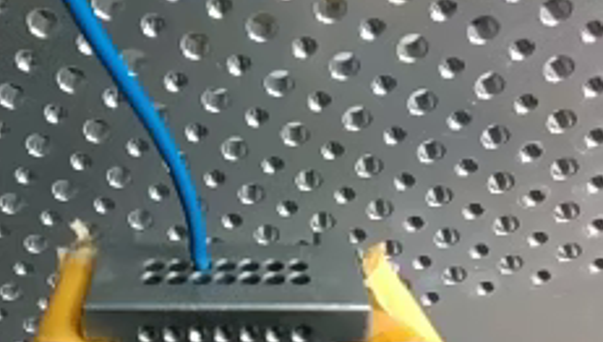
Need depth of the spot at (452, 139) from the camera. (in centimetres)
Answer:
26.0 cm
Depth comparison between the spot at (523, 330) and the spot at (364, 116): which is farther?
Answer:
the spot at (523, 330)
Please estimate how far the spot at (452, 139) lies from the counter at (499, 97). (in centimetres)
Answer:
2.0 cm
